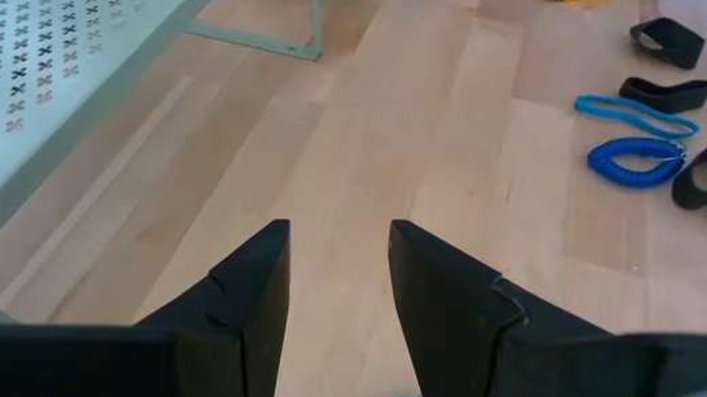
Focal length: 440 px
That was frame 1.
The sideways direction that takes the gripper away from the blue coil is left.
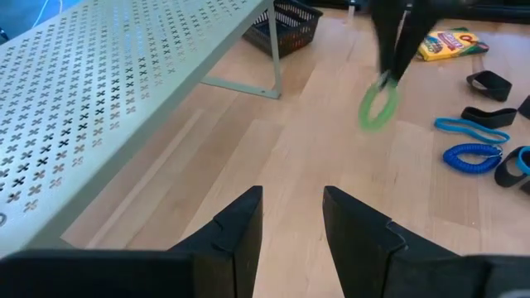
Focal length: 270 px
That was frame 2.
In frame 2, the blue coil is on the right.
